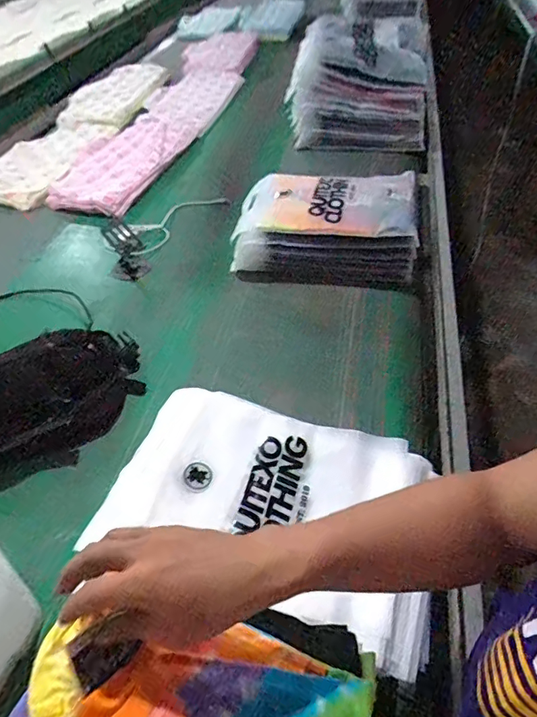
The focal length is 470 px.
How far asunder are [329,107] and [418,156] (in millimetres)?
280

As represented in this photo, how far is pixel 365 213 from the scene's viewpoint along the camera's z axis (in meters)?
0.877

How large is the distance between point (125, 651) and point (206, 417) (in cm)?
36.1

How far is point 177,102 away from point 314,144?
51.6 cm

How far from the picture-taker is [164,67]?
72.50 inches

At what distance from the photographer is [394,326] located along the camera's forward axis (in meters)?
0.824

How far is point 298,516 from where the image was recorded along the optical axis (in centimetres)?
60.0

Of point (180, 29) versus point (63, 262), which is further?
point (180, 29)

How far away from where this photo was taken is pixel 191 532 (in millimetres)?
355

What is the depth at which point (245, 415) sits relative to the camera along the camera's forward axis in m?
0.683

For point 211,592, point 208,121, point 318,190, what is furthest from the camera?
point 208,121

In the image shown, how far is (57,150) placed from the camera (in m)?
1.391

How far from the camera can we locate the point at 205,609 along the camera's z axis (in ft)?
1.044

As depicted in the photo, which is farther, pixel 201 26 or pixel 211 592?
pixel 201 26

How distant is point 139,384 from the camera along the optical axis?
0.791 metres

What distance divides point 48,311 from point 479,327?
30.19 inches

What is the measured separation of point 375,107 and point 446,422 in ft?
3.117

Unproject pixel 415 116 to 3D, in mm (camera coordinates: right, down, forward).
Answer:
(386, -636, 1239)

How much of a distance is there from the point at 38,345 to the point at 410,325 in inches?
24.34

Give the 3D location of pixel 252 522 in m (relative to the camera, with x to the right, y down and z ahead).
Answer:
(-0.020, 0.204, 0.588)

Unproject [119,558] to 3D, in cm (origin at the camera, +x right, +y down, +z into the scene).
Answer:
(-10.5, 14.0, 33.1)

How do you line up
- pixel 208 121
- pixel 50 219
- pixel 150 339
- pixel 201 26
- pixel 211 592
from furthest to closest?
pixel 201 26 > pixel 208 121 > pixel 50 219 > pixel 150 339 > pixel 211 592

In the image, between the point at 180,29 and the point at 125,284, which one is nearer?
the point at 125,284
